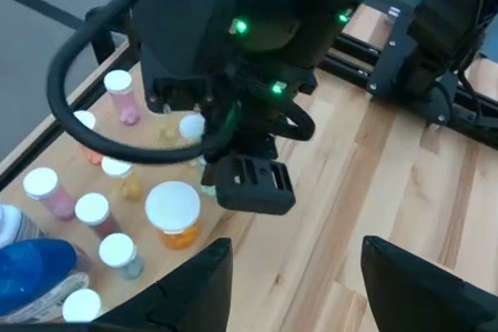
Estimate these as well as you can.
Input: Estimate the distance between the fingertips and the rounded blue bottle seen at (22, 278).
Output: around 22.2 centimeters
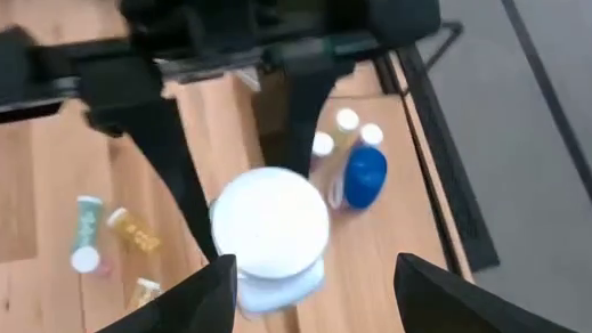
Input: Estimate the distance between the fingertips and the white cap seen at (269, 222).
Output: around 2.4 centimeters
